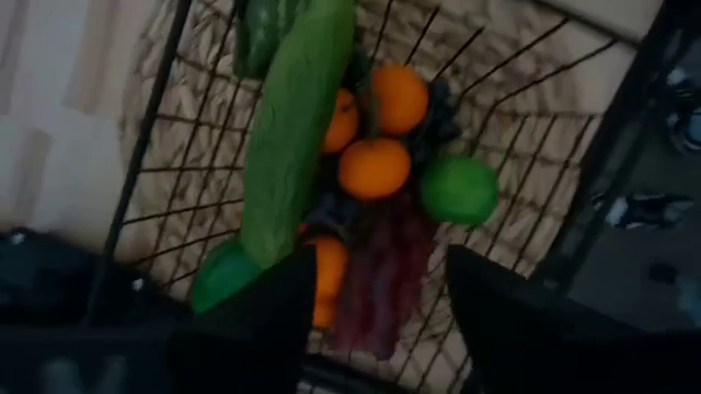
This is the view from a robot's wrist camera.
[request] If the camera were level and pointing due north, would the lime be toward the west or east?
[reply] east
[request] Someone faces the lens and wants the lime. Starting from the cucumber, which way should they reach, their left or right?
[reply] left
